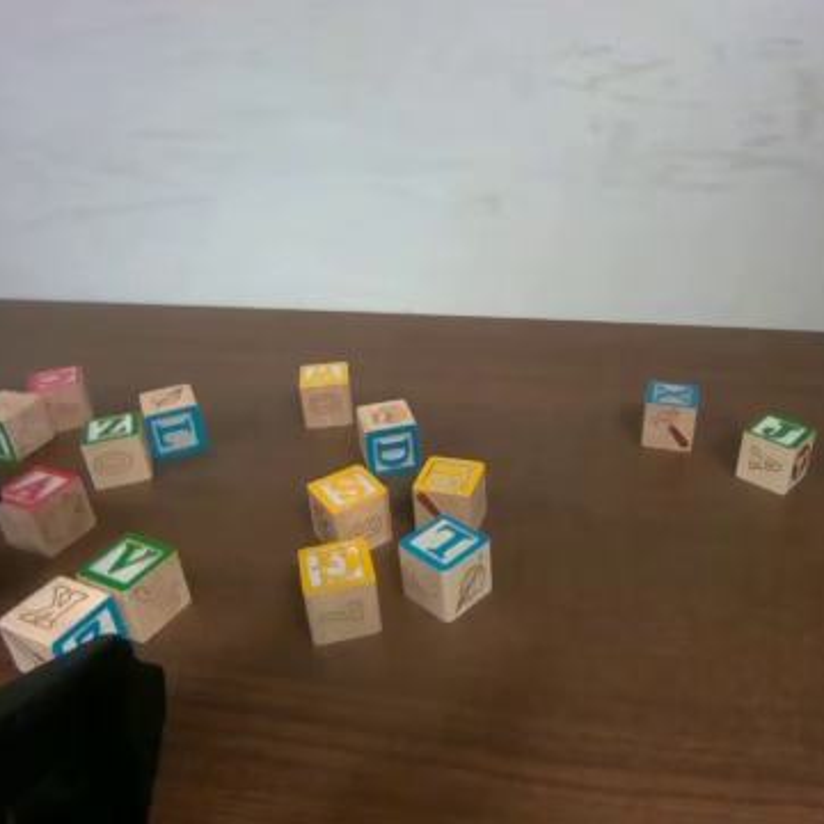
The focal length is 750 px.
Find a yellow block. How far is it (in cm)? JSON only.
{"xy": [335, 564], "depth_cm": 32.1}
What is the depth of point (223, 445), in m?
0.46
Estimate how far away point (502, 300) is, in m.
0.63
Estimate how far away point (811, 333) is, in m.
0.61
